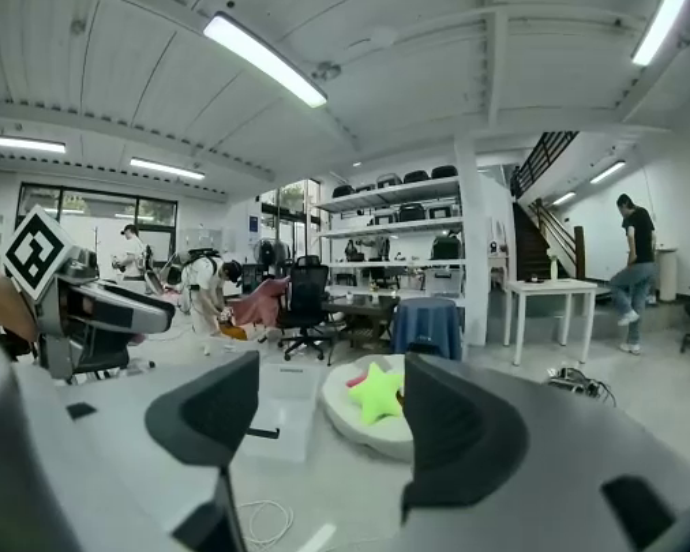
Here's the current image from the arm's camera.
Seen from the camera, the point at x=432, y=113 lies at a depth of 2111 millimeters.
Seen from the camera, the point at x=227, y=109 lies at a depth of 1732 millimeters.
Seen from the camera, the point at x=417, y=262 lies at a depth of 2132 millimeters.
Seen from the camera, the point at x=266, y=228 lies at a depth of 5989 millimeters.
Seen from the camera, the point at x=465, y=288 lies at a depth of 2236 millimeters.
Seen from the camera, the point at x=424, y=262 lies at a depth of 2093 millimeters.
